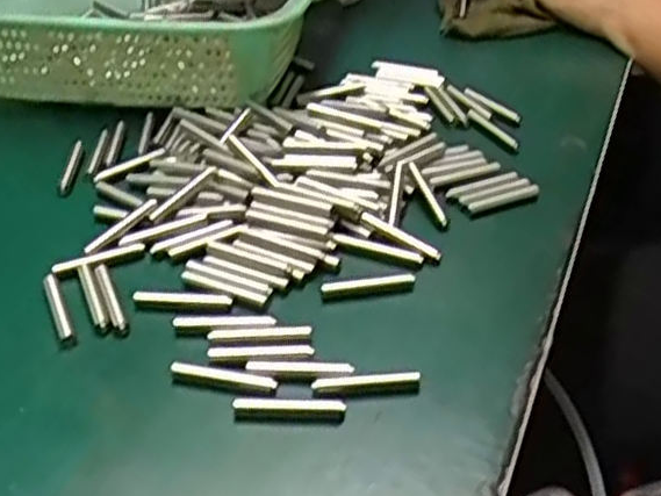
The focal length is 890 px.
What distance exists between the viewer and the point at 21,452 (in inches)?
14.54

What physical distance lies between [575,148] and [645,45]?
0.16 metres

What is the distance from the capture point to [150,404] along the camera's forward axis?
39.4 cm

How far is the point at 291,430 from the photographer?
1.250 feet

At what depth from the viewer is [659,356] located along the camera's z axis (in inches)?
26.12

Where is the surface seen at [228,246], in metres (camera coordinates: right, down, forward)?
(-0.054, -0.001, 0.468)

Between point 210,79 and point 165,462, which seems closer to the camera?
point 165,462

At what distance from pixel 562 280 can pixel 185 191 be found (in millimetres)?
215

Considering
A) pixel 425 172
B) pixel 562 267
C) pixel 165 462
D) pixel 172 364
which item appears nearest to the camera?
pixel 165 462

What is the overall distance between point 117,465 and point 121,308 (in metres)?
0.09

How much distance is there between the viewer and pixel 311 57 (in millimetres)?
659

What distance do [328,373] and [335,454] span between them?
39mm

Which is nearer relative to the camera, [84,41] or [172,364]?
[172,364]

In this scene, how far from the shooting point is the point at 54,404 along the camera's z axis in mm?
391

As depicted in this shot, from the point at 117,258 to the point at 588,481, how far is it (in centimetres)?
36.0

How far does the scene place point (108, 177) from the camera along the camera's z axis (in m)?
0.53

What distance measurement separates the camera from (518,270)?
0.48 m

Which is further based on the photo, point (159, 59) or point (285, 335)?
point (159, 59)

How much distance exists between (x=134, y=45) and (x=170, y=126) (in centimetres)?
5.6

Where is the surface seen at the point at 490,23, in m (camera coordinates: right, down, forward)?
(0.130, -0.182, 0.718)

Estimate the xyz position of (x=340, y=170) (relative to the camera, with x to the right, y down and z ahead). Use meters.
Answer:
(0.006, -0.045, 0.512)

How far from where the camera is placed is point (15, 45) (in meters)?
0.57

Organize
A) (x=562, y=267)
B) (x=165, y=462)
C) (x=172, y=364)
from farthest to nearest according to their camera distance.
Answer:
(x=562, y=267) → (x=172, y=364) → (x=165, y=462)
